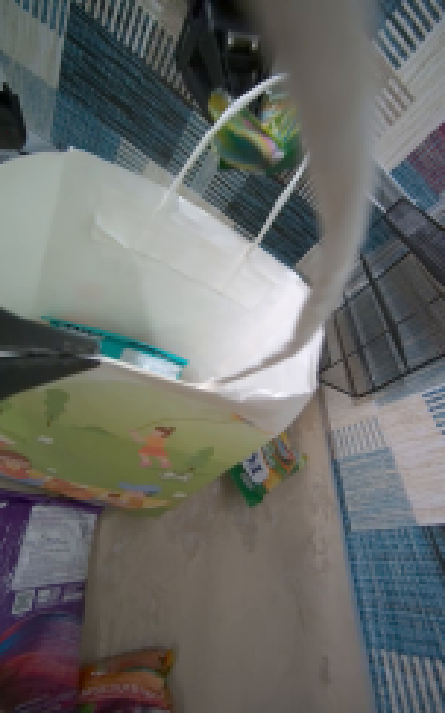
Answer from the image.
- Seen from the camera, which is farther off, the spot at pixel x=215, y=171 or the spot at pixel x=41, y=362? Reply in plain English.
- That's the spot at pixel x=215, y=171.
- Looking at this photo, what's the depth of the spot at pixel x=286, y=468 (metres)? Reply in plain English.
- 0.393 m, roughly.
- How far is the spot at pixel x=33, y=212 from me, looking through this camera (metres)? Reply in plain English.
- 0.196 m.
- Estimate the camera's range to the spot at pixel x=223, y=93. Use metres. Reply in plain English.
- The depth is 0.233 m.
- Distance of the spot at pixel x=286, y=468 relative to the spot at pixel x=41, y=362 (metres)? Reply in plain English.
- 0.397 m
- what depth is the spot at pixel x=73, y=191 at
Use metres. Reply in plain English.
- That's 0.196 m.
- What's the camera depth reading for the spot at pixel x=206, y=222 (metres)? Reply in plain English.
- Maybe 0.217 m.
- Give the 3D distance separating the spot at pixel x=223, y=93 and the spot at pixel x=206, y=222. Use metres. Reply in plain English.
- approx 0.131 m
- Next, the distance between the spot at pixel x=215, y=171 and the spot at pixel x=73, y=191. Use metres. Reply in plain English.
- 0.561 m or so.
